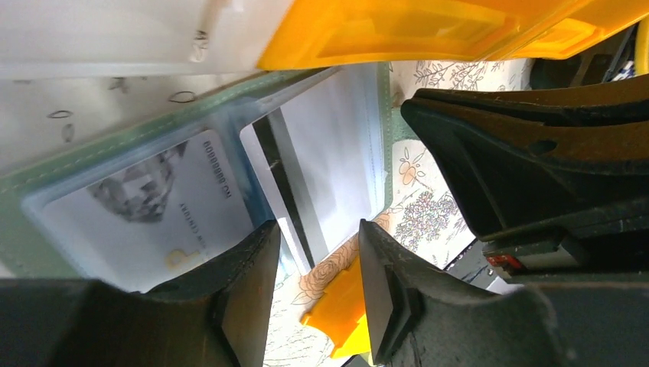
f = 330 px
Give the depth of the point at x=570, y=31 relative to the camera. (in cm) Tell me briefly.
The range from the camera to the point at x=570, y=31 is 18.7 centimeters.
Give the depth of the point at x=116, y=179 relative to the camera. (in cm) Tell me briefly.
The range from the camera to the point at x=116, y=179 is 10.3 centimeters.
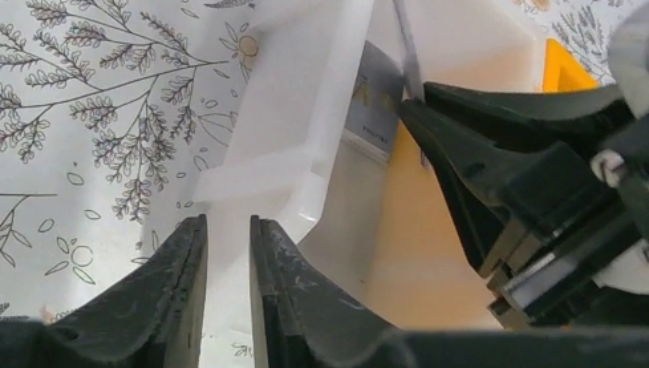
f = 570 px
Give the depth of the point at x=591, y=23 relative to the camera. (in cm) Tell me briefly.
The range from the camera to the point at x=591, y=23 is 51.8 centimeters.
Give the depth of the point at x=246, y=52 relative to the camera. (in cm) Tell me briefly.
The range from the camera to the point at x=246, y=52 is 26.8 centimeters.
